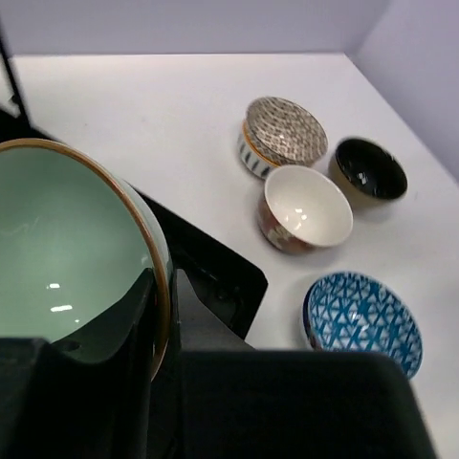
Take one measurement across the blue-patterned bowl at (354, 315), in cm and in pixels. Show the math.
True span ≈ 12.1 cm
Edges: (305, 300), (420, 336)
Apparent span = sqrt((420 - 305)^2 + (336 - 300)^2) = 121 px
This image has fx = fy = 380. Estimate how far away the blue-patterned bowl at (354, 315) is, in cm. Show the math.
Distance = focal length * true span / apparent span = 380 * 12.1 / 121 = 38.0 cm
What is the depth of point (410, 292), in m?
0.495
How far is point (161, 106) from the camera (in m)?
0.555
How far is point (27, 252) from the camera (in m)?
0.174
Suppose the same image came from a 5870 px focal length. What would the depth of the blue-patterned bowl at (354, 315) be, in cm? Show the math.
Distance = focal length * true span / apparent span = 5870 * 12.1 / 121 = 587.0 cm
